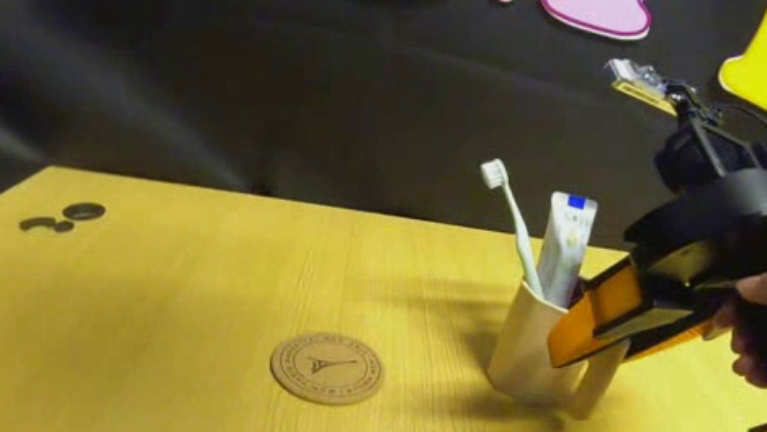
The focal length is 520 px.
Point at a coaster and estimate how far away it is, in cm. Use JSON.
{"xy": [327, 369], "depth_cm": 39.2}
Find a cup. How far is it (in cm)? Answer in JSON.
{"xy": [527, 364], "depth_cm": 37.5}
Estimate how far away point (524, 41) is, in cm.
54.9
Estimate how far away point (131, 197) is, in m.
0.661
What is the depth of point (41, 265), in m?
0.468
